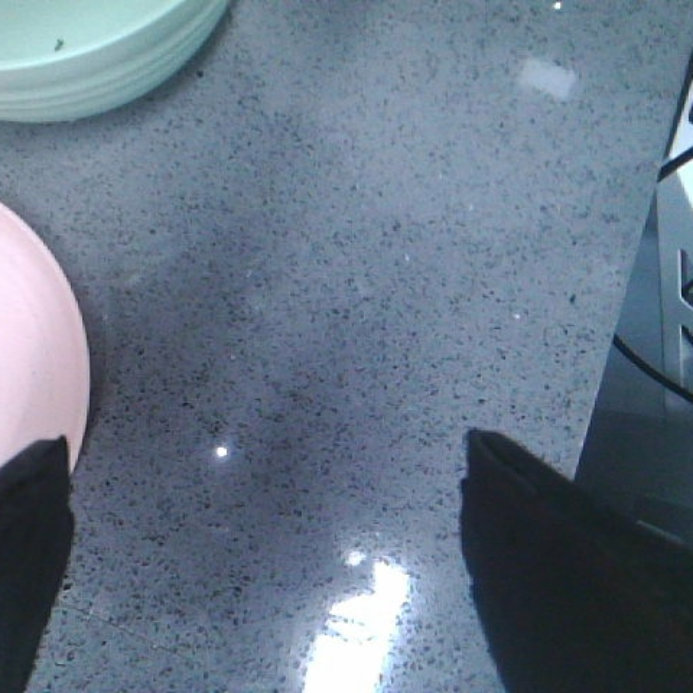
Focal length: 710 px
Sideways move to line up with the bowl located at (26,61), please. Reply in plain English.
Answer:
Roughly 7.3 centimeters to the left for the bowl located at (26,61).
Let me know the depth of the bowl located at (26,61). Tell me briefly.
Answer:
Its depth is about 22.8 centimeters.
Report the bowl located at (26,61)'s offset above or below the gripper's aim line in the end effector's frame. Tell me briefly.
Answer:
You'd move 6.8 centimeters up.
